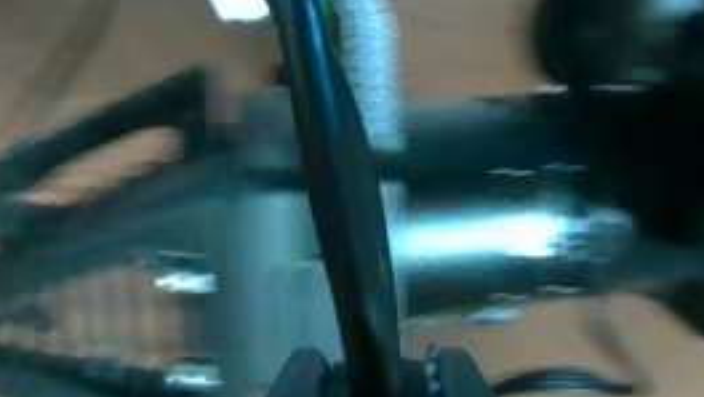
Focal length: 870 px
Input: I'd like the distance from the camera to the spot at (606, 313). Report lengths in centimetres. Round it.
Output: 72 cm
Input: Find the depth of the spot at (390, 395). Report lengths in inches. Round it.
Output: 3 in
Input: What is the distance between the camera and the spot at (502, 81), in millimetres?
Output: 678 mm
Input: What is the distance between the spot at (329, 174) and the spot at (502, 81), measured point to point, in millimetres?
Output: 607 mm
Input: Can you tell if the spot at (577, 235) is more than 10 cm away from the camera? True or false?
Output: true
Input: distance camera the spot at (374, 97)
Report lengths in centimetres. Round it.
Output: 20 cm
